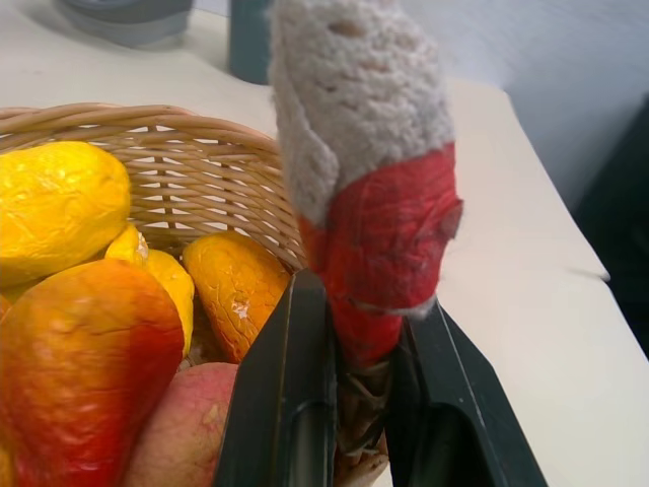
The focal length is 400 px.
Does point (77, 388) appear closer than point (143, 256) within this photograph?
Yes

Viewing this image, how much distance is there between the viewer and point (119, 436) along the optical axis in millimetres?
114

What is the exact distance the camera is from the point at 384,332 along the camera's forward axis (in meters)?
0.06

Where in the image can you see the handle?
[380,244]

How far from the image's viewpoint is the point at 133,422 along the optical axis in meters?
0.12

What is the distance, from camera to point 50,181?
156 mm

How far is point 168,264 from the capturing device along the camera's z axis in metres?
0.20

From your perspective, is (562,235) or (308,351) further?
(562,235)

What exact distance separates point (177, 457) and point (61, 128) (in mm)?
153

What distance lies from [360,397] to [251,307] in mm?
125

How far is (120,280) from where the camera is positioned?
4.92 inches

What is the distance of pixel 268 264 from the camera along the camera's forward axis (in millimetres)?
205

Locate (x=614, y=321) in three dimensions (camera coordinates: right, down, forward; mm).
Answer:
(206, 55, 276)

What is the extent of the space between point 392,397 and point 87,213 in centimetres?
15.0

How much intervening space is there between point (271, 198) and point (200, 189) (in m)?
0.04

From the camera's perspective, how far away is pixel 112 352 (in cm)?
11.3

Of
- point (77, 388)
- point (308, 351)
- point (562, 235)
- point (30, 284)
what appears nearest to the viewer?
point (308, 351)

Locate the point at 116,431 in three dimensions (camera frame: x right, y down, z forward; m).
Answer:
(-0.058, 0.054, 0.113)
